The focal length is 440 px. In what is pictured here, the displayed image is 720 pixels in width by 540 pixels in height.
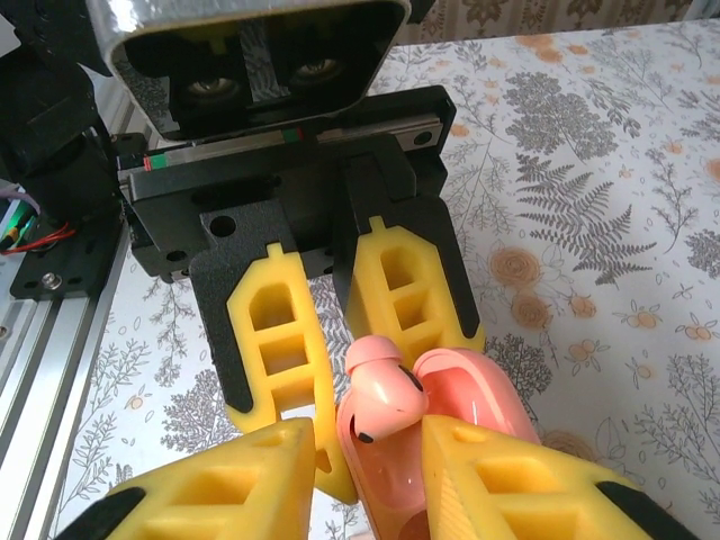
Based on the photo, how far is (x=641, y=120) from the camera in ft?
1.47

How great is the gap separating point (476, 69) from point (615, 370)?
37.9 centimetres

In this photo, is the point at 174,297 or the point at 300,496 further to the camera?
the point at 174,297

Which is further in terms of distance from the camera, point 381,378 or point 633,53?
point 633,53

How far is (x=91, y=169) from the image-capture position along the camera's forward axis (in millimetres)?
361

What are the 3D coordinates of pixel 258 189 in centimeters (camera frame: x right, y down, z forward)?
(-3.2, -2.4, 13.4)

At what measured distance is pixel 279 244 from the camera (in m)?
0.12

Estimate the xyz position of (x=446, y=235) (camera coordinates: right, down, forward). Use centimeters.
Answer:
(2.5, -1.0, 13.4)

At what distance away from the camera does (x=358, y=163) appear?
0.452 ft

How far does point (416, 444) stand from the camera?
9.9cm

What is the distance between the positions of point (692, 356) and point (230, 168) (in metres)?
0.33

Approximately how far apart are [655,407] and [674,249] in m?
0.14

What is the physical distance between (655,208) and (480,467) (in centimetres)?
39.6

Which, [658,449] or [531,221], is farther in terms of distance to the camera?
[531,221]

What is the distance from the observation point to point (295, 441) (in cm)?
7.9

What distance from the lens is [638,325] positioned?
314mm

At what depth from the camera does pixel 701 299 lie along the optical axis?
0.32 metres
